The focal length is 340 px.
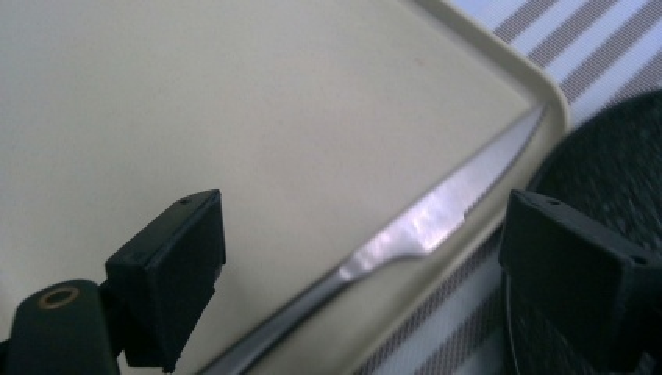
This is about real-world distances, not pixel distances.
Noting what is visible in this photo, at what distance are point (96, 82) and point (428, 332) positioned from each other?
8.78 inches

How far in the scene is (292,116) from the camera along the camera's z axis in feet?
0.59

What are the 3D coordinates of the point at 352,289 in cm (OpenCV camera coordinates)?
(1.0, 4.7, 15.6)

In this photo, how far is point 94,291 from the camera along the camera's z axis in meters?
0.06

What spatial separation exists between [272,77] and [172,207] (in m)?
0.12

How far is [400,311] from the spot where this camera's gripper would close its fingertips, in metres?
0.06

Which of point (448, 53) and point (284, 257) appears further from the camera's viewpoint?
point (448, 53)

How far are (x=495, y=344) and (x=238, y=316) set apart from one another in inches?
4.52

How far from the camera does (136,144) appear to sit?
18.2cm

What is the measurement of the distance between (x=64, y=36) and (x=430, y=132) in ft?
0.74

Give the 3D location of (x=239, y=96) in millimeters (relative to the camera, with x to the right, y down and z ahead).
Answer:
(-50, -50, 186)

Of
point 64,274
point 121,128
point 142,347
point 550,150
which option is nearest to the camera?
point 142,347

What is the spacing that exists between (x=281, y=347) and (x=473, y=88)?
159 mm

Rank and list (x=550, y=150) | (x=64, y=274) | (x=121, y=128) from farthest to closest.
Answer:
(x=121, y=128) → (x=64, y=274) → (x=550, y=150)

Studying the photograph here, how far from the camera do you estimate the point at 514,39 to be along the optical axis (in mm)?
184

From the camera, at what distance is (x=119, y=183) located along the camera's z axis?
0.18 metres

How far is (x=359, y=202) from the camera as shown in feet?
0.55

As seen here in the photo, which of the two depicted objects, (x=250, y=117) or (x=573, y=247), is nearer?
(x=573, y=247)

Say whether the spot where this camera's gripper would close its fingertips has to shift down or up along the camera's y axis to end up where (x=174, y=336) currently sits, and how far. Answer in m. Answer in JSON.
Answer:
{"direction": "down", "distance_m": 0.025}

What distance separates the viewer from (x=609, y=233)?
2.73 inches

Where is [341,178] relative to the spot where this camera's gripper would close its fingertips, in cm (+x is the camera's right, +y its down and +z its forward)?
(-0.3, -1.1, 5.8)

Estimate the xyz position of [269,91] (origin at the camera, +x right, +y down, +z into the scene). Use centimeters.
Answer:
(-3.3, -5.2, 18.6)

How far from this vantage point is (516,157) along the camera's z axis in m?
0.17

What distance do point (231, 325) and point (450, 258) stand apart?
104 mm

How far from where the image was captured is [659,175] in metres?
0.15

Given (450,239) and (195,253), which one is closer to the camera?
(195,253)

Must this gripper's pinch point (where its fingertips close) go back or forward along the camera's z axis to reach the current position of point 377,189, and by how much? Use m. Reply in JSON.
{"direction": "forward", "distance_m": 0.055}
